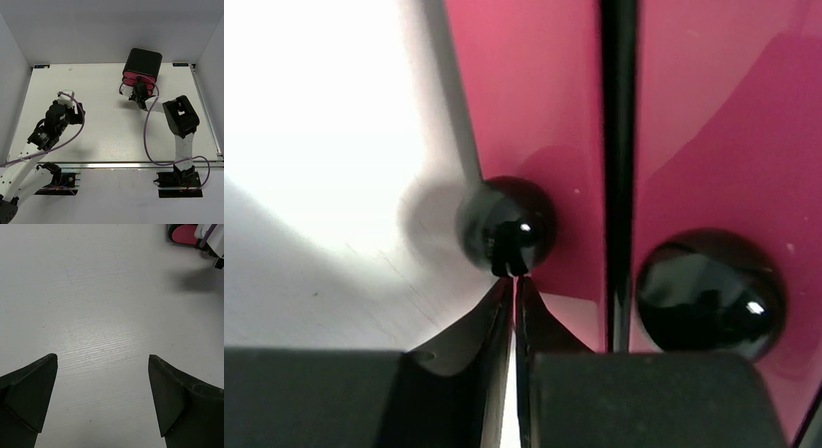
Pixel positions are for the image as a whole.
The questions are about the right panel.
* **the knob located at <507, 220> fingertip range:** 5 centimetres
